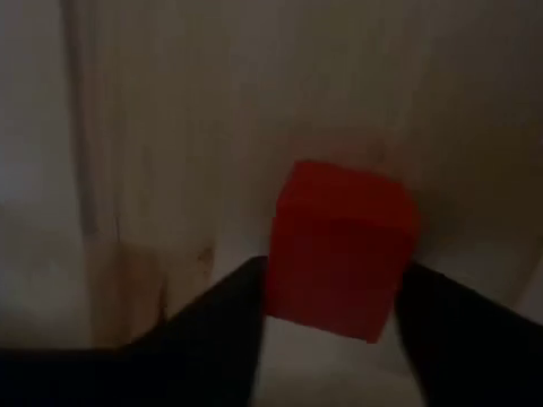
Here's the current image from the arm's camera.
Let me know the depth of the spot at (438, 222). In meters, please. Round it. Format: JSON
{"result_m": 0.10}
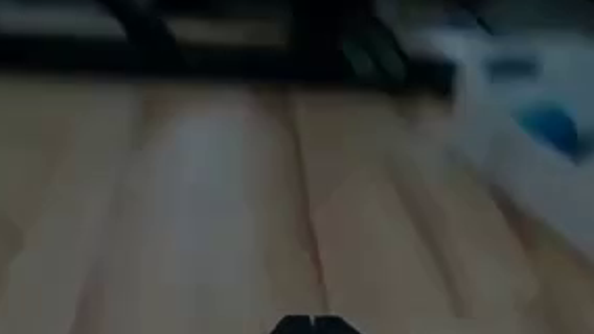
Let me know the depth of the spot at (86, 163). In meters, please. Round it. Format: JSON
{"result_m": 0.50}
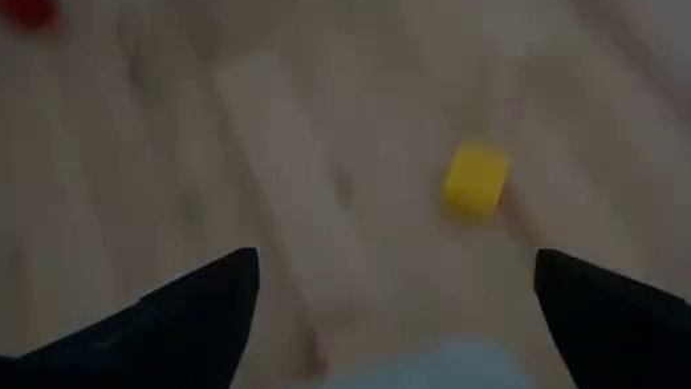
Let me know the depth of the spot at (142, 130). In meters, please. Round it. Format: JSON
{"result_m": 0.28}
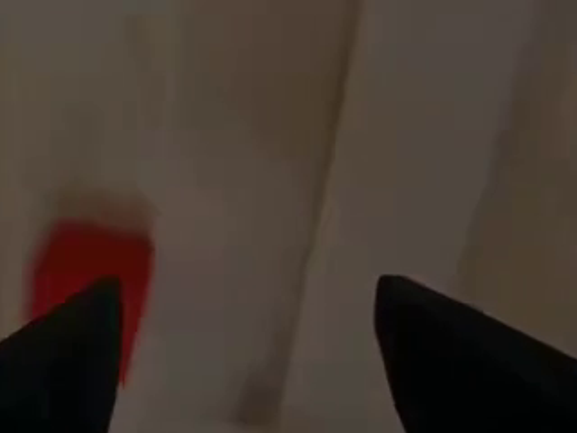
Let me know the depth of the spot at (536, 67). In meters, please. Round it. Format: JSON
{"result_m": 0.17}
